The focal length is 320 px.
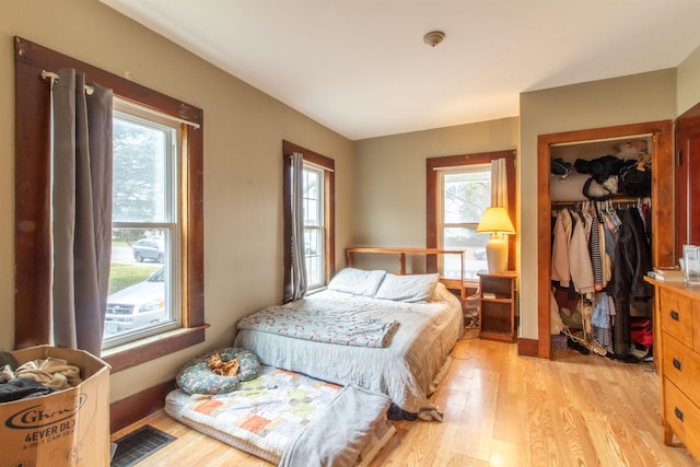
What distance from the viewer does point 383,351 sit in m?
2.12

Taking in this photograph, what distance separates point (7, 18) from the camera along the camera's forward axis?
1.48 metres

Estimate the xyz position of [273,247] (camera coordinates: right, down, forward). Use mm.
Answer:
(-742, 139, 3109)

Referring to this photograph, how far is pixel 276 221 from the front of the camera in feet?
10.3

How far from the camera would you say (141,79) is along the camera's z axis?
201 centimetres

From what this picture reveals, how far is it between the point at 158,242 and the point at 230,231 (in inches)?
21.7

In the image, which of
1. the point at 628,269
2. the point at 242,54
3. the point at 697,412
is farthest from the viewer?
the point at 628,269

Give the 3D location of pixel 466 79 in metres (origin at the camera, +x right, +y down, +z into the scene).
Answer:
(1.00, -1.32, 2.73)

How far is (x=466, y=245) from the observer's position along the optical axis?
397 centimetres

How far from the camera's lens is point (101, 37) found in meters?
1.82

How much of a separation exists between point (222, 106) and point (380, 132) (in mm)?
2273

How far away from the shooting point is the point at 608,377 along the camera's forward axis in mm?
2520

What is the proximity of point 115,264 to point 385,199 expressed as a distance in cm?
318

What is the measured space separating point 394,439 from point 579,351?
229cm

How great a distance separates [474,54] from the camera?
2332mm

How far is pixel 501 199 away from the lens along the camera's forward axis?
364cm

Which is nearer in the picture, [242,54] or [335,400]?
[335,400]

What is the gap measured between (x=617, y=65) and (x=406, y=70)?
1.65m

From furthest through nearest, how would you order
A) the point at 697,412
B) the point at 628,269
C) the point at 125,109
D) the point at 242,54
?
the point at 628,269
the point at 242,54
the point at 125,109
the point at 697,412

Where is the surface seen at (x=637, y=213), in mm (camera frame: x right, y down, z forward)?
(2544, -174, 2822)

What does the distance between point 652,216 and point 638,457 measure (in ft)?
6.44

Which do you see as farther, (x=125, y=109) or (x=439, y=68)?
(x=439, y=68)

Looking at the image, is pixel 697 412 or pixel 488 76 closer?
pixel 697 412
